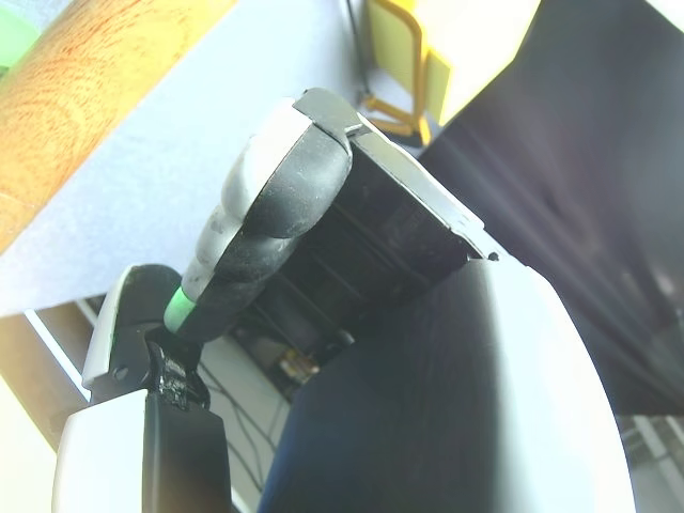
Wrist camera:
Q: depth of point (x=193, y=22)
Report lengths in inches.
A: 4 inches
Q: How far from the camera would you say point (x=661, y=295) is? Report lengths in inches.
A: 27 inches
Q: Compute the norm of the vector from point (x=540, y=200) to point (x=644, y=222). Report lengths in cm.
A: 18 centimetres
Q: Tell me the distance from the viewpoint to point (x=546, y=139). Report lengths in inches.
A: 25 inches
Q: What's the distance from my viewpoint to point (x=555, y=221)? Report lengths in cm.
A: 71 centimetres
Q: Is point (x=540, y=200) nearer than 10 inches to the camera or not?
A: No
